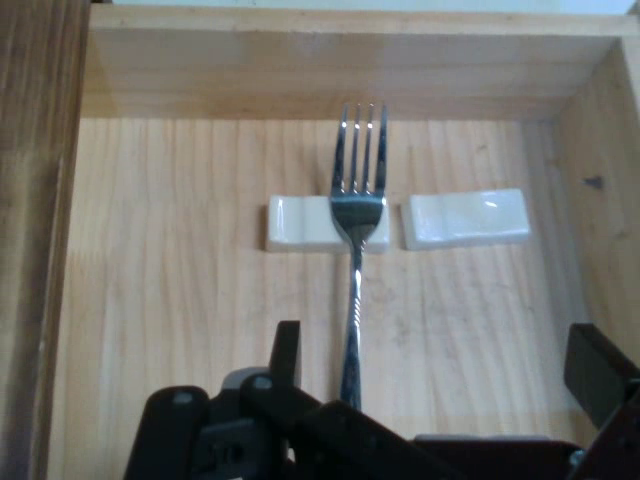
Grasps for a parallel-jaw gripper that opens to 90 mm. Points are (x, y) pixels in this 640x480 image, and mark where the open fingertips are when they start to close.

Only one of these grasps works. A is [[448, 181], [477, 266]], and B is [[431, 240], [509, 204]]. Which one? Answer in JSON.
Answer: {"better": "A", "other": "too_narrow"}

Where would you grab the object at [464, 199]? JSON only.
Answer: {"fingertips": [[456, 183], [469, 264]]}

